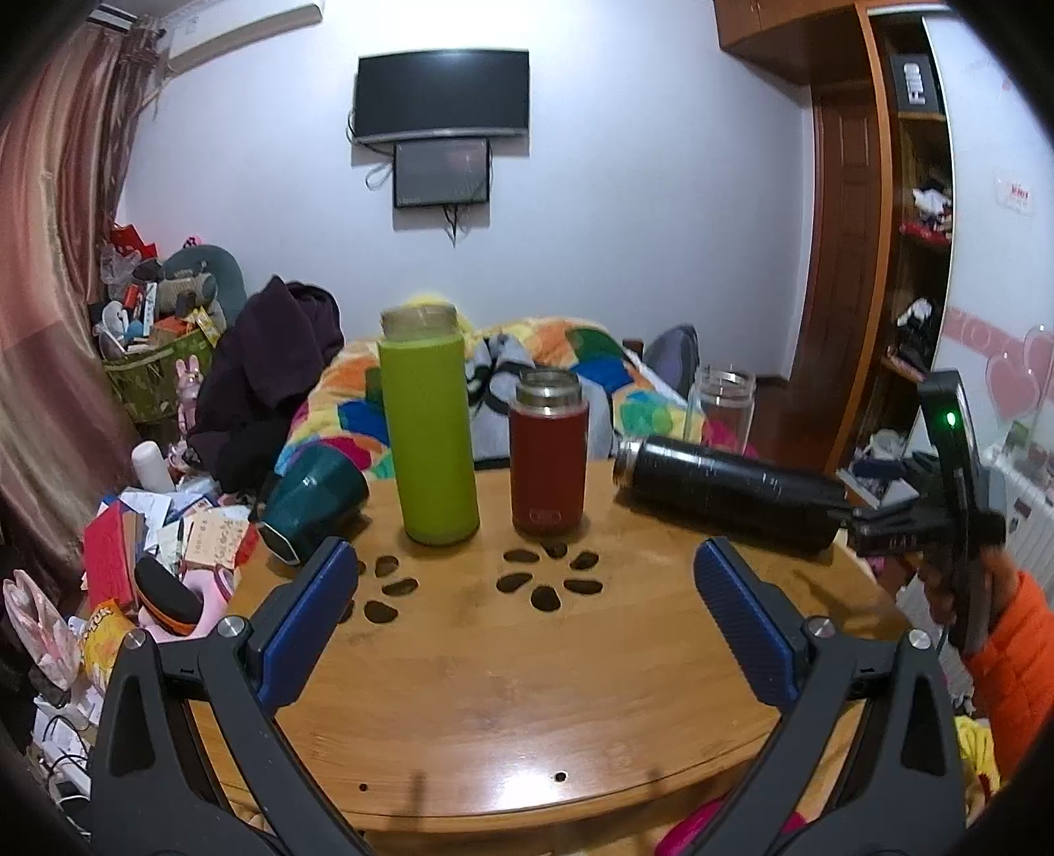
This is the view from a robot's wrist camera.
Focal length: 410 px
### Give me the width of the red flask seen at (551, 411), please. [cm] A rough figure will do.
Around 6 cm across.

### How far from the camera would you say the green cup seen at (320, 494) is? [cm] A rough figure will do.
Somewhere near 28 cm.

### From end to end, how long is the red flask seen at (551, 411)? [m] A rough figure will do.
My estimate is 0.13 m.

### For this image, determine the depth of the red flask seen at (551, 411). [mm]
Looks like 280 mm.

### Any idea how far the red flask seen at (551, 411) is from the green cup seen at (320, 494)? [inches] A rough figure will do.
Best guess: 7 in.

